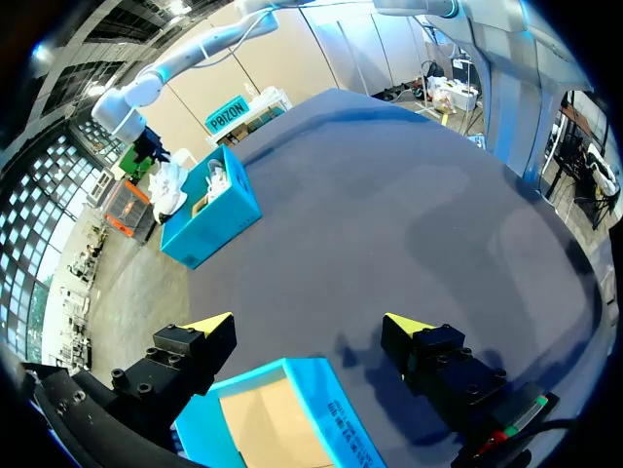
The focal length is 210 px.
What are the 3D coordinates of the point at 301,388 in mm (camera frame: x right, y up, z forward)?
(-10, -173, 194)

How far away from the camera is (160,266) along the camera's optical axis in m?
2.253

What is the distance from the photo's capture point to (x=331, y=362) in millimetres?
317

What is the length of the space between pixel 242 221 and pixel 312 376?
1.463ft

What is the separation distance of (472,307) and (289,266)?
38.6 cm

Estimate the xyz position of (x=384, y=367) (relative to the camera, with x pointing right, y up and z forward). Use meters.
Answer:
(0.125, -0.212, 0.277)

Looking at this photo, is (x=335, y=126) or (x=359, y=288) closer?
(x=359, y=288)

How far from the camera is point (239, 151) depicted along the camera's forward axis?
915mm

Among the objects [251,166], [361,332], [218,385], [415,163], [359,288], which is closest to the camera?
[218,385]

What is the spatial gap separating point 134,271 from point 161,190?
3.545m

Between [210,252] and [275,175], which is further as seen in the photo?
[275,175]

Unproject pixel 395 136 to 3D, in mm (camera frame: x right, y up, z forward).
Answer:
(265, 317, 538)

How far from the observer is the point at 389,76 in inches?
73.17

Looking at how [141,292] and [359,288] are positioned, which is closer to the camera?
[359,288]

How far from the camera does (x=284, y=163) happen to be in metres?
0.680

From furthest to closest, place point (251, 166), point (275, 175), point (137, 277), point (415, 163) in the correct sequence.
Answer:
point (137, 277), point (251, 166), point (275, 175), point (415, 163)

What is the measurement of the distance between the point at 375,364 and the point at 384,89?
2839 mm

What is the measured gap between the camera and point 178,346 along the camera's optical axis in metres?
0.061

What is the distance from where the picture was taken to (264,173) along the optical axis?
0.701 metres

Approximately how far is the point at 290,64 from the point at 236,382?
2446mm

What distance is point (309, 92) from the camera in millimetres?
1879

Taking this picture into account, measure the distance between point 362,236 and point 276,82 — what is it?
2.175 m

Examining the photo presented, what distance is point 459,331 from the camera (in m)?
0.251
